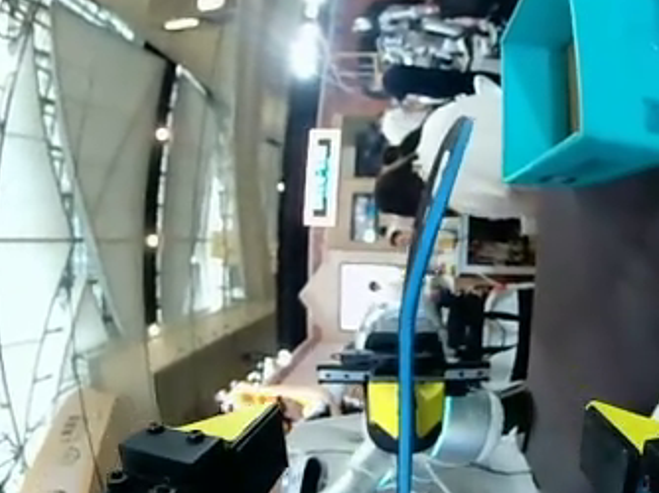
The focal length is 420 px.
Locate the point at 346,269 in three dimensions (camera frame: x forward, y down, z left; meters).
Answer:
(6.747, 0.366, -0.269)

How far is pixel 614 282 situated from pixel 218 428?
59.7cm

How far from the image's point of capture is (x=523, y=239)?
2.665 metres

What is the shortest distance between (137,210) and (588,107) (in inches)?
246.27

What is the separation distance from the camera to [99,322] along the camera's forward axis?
198.85 inches

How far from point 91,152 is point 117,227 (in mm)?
1108

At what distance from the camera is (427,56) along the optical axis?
14.560ft

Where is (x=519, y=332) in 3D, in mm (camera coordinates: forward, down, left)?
(1379, 318, -685)

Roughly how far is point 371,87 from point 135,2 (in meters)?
4.066

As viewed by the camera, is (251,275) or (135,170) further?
(251,275)

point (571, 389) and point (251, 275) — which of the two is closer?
point (571, 389)

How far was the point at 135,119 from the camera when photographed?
5656mm

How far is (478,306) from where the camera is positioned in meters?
1.429

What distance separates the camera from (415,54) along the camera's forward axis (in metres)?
4.470

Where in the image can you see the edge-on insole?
(423, 267)

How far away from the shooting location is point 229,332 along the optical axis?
7177 millimetres

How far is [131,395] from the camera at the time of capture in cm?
521.6
